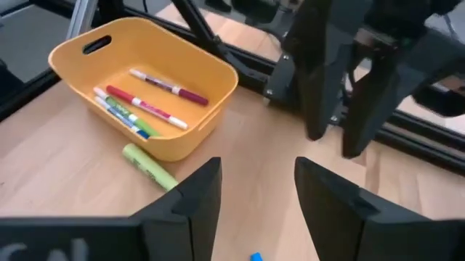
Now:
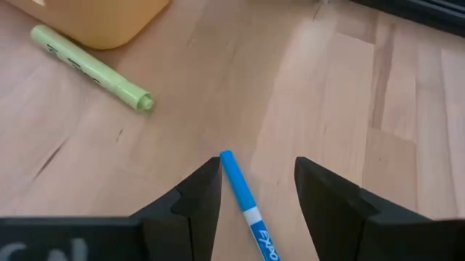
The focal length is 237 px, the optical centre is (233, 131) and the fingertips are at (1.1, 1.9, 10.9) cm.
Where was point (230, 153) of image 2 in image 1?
[259, 254]
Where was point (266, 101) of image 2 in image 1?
[284, 210]
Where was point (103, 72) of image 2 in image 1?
[166, 178]
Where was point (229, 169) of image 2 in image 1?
out of view
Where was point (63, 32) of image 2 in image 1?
[144, 148]
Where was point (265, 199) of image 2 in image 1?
out of view
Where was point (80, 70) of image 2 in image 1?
[153, 179]
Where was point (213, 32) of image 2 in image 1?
[246, 152]
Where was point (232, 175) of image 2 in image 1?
out of view
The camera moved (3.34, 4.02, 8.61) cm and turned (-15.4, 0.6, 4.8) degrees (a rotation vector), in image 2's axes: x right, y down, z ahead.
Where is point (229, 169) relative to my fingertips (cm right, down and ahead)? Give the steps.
Same point in image 1: out of view, so can't triangulate
Depth by eye ≈ 18.4 cm
Right of the camera = (x - centre x) · depth / focal length = (229 - 233) · 18.4 / 237 = -0.3 cm
Down from the camera = (y - centre y) · depth / focal length = (169 - 131) · 18.4 / 237 = 3.0 cm
From the fingertips = (right, down, depth) - fingertips = (-0.3, 3.0, 18.4) - (1.1, 1.9, 10.9) = (-1.4, 1.1, 7.5) cm
Between the fingers? no
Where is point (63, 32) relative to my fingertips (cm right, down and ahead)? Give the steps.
Same point in image 1: (144, 148)
Lens distortion: small
Corrected for the turn = (144, 148) rotated by (15.4, -0.6, -4.8) degrees = (139, 91)
Disparity in x = 139 - 63 = 76 px
Pixels from centre = 139 - 233 = -94 px
Depth = (focal length · move right - pixels from centre · move ahead) / disparity = (237 · 3.34 - (-94) · 8.61) / 76 = (791.58 - (-809.34)) / 76 = 1600.92 / 76 = 21.1 cm
Right of the camera ≈ -15.3 cm
Down from the camera ≈ -9.0 cm
From the fingertips = (right, down, depth) - fingertips = (-15.3, -9.0, 21.1) - (1.1, 1.9, 10.9) = (-16.4, -10.9, 10.2) cm
Between the fingers? no
